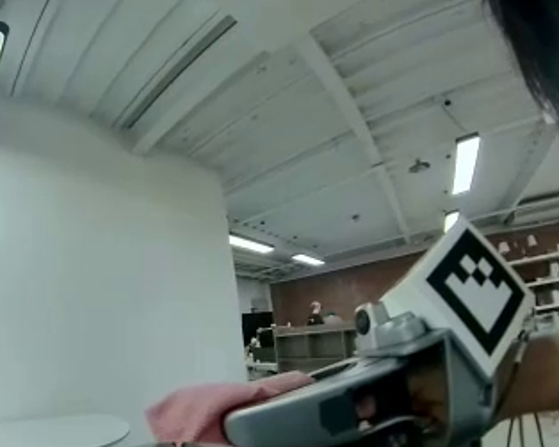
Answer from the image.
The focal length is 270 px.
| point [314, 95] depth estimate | 209.1 centimeters. |
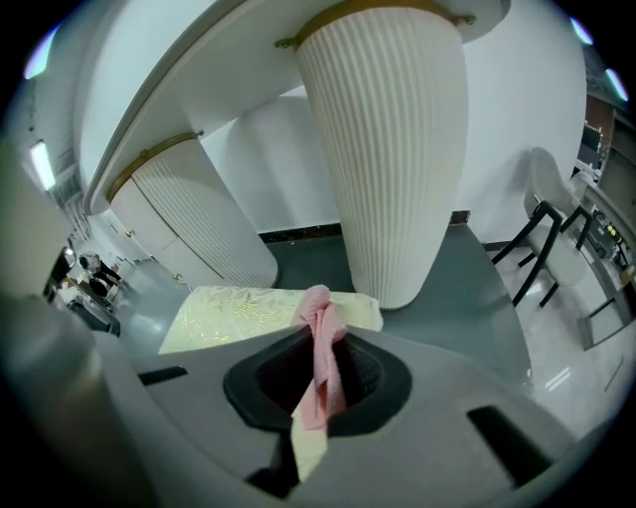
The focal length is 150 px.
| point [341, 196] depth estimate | 29.3 centimeters. |
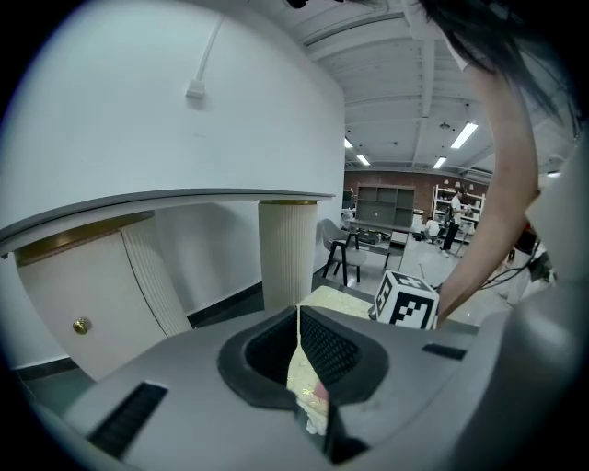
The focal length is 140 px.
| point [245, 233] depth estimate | 90.1 centimeters. |
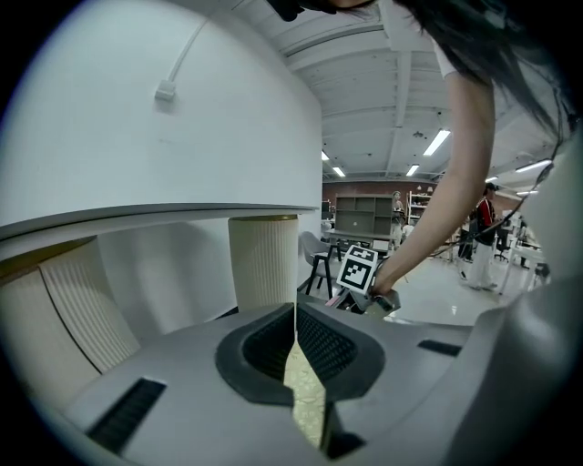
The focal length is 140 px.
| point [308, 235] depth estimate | 155.7 centimeters. |
